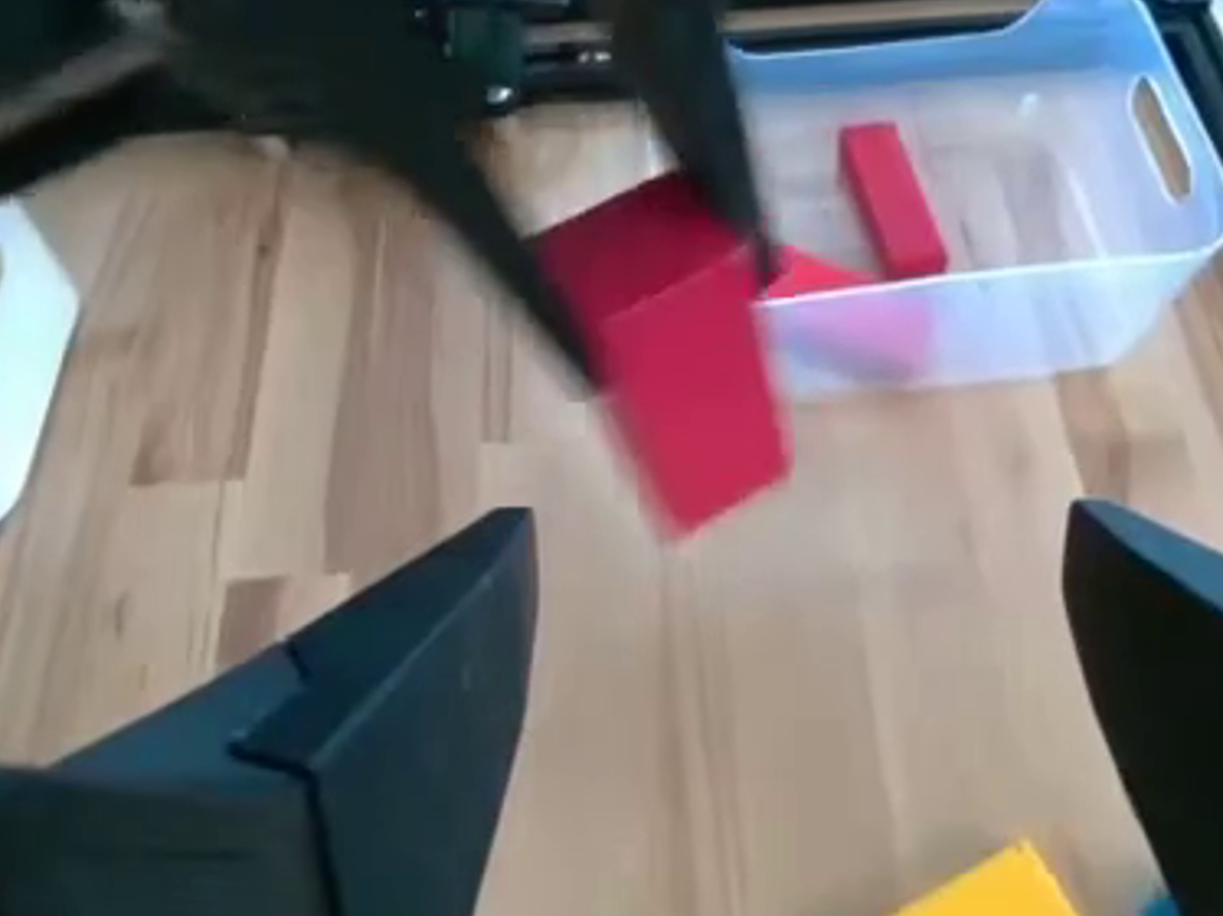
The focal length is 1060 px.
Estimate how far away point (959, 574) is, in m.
0.377
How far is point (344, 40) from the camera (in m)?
0.148
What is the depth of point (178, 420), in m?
0.413
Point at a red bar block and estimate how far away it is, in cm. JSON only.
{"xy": [649, 266], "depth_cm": 17.3}
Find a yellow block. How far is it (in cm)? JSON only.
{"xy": [999, 907], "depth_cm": 31.0}
